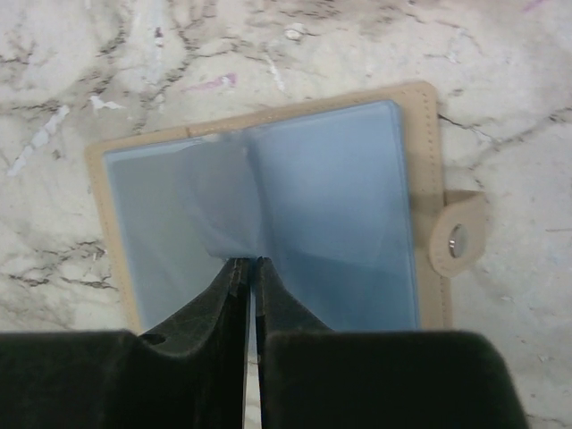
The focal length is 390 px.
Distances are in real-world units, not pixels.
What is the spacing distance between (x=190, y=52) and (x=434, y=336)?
16.3 centimetres

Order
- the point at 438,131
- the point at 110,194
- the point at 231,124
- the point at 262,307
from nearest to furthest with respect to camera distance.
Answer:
the point at 262,307 → the point at 438,131 → the point at 231,124 → the point at 110,194

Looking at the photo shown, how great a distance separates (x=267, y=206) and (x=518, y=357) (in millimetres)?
118

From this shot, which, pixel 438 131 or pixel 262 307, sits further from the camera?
pixel 438 131

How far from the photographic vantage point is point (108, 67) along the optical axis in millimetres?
176

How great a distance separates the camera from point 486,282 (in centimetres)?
15.5

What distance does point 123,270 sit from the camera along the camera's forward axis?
0.659 feet

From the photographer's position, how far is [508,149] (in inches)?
5.63

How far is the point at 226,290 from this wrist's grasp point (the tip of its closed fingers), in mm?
45

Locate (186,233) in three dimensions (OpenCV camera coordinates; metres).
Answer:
(-0.048, 0.009, 0.183)

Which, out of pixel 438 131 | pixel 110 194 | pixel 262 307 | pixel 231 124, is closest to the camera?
pixel 262 307

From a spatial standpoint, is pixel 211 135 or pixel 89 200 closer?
pixel 211 135

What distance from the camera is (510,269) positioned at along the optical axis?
5.98 inches

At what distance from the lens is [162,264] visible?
0.19m

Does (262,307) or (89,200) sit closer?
(262,307)

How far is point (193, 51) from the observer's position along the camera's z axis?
0.16 meters

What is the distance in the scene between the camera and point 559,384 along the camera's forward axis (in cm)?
15.7

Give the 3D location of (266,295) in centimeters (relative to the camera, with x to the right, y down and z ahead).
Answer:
(-0.5, 2.1, 10.0)

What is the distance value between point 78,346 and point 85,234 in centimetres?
19.3

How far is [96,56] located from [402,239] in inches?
6.31

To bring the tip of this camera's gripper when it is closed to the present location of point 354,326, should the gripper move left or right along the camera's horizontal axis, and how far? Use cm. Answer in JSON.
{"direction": "right", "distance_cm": 4.2}

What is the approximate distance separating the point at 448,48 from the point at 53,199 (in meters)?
0.20

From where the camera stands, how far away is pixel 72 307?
0.711 ft

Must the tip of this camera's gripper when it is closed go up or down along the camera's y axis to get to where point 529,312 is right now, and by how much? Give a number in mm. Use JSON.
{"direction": "down", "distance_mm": 18}

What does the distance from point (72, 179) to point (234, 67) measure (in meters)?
0.10

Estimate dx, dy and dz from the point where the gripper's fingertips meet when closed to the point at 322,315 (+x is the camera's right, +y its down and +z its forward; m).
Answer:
(0.028, 0.025, 0.022)

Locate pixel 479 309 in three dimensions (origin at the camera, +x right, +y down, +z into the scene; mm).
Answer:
(77, 38, 158)
